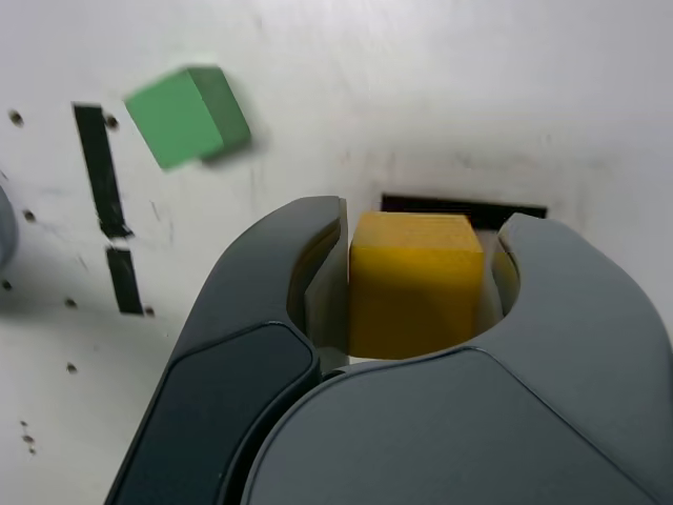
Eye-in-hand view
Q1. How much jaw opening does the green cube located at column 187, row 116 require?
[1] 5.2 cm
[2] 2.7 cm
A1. [1]

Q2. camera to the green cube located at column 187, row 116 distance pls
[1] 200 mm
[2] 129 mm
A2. [1]

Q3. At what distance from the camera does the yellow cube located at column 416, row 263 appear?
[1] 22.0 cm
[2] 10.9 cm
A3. [2]

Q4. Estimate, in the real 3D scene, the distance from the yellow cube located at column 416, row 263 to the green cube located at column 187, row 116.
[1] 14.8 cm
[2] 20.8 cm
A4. [1]

